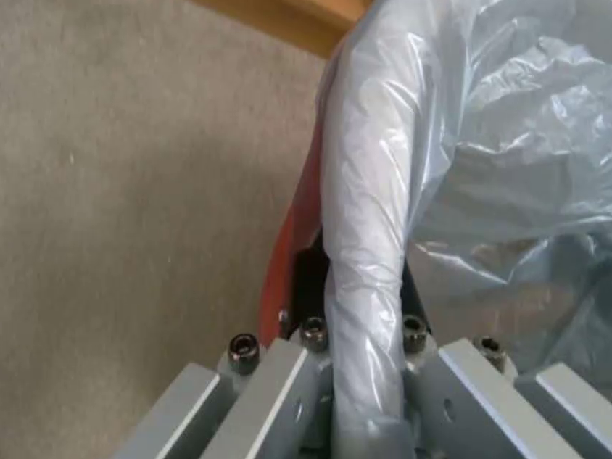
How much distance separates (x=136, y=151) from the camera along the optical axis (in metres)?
0.354

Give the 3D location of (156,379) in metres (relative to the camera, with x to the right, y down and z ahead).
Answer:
(-0.131, 0.100, 0.312)

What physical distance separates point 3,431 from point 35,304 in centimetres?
7.4

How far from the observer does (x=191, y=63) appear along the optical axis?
39.8 centimetres

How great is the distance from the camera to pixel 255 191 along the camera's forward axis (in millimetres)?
386

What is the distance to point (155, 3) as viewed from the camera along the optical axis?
1.313ft

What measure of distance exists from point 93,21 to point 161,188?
0.508 ft

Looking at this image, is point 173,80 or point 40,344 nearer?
point 40,344

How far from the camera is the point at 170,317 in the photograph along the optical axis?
328 mm

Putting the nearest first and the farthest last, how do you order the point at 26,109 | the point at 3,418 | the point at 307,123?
1. the point at 3,418
2. the point at 26,109
3. the point at 307,123

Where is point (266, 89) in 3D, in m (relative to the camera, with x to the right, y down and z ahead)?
(-0.046, -0.124, 0.422)

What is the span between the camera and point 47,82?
1.122 feet

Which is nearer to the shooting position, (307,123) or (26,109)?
(26,109)

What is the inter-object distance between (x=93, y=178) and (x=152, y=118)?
7.3 centimetres

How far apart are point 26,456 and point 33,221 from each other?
144 mm

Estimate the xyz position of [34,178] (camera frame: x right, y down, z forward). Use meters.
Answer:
(-0.244, -0.035, 0.319)

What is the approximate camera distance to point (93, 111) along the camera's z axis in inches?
13.77

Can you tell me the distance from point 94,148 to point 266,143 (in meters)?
0.171

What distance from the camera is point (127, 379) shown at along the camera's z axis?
1.000 ft

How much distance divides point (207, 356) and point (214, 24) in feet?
0.936

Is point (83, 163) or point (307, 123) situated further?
point (307, 123)

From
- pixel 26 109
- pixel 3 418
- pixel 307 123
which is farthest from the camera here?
pixel 307 123

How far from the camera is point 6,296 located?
0.291 meters
